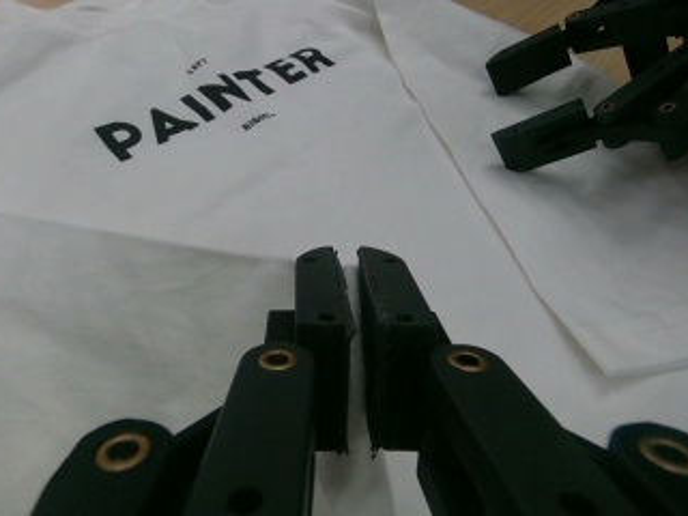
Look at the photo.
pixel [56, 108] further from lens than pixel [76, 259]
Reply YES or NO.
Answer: YES
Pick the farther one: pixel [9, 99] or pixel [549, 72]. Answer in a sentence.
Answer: Comparing pixel [549, 72] and pixel [9, 99], the more distant object is pixel [549, 72].
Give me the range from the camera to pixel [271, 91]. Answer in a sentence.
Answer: Looking through the camera, pixel [271, 91] is about 25.2 centimeters away.
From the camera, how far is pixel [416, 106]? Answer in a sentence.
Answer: By my estimate, pixel [416, 106] is 26.2 centimeters from the camera.
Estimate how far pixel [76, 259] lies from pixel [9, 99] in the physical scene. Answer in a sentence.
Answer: The distance of pixel [9, 99] from pixel [76, 259] is about 11.8 centimeters.
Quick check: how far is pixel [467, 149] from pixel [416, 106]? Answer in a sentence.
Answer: The real-world distance between pixel [467, 149] and pixel [416, 106] is approximately 4.1 centimeters.
